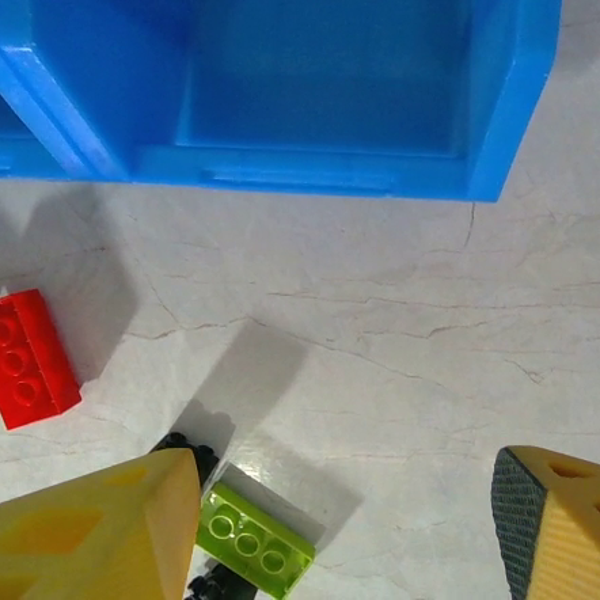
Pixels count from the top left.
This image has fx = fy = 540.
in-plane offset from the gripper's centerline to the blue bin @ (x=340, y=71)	0.2 centimeters to the left / 4.9 centimeters up.
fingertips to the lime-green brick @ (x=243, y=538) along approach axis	12.0 centimeters.
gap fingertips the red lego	23.4 centimeters.
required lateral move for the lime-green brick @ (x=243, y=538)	Left.
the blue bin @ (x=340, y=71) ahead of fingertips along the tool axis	19.4 centimeters.
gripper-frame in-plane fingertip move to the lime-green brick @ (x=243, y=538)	5.2 centimeters to the left / 17.2 centimeters down.
